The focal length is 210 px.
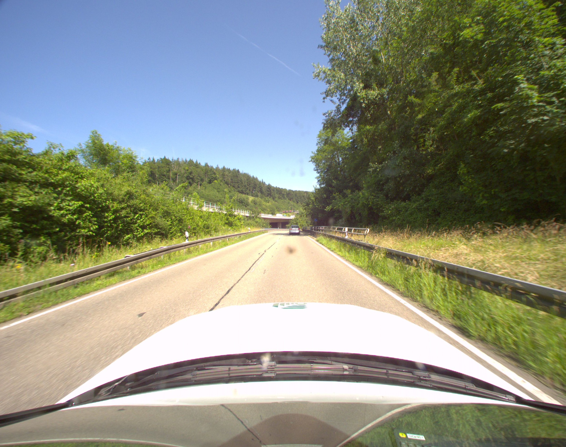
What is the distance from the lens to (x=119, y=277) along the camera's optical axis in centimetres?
615

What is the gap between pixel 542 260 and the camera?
181 inches

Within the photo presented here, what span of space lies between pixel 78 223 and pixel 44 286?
3.80 meters

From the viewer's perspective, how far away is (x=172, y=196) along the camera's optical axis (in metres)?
15.4

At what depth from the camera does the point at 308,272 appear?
6.73 m

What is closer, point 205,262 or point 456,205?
point 205,262

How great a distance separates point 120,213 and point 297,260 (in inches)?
332

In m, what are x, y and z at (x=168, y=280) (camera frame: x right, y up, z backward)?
(-3.40, -1.66, -6.10)

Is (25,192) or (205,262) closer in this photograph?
(25,192)

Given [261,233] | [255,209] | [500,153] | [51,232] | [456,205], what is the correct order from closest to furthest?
[51,232], [500,153], [456,205], [261,233], [255,209]

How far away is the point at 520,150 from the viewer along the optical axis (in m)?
6.91

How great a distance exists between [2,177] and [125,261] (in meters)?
3.47

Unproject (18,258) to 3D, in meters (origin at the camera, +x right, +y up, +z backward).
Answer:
(-7.23, -0.98, -5.70)

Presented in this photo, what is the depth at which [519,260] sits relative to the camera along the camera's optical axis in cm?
489

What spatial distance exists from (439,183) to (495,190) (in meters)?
5.65

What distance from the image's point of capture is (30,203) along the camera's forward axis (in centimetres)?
540

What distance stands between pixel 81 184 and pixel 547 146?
641 inches

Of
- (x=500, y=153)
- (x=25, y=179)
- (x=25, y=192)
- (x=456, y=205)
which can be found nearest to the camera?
(x=25, y=192)

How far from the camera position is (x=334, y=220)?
113 ft

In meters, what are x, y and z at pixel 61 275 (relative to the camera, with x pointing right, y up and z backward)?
(-5.11, -1.19, -4.81)

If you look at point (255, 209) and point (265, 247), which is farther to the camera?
point (255, 209)

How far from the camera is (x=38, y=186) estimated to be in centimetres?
633

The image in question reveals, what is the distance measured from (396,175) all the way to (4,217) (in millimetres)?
19514
